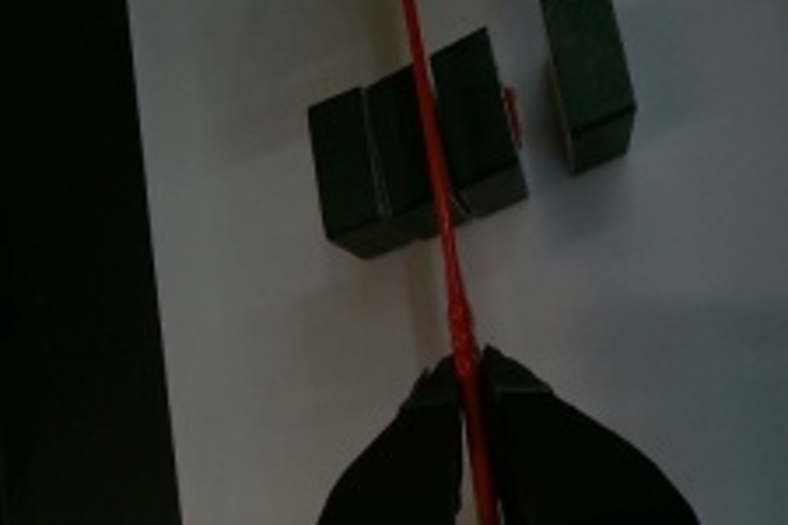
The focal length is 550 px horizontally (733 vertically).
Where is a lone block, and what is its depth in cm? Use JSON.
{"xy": [586, 68], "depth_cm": 17.5}
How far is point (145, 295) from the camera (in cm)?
25.2
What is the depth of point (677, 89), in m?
0.207
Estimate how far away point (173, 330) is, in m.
0.248
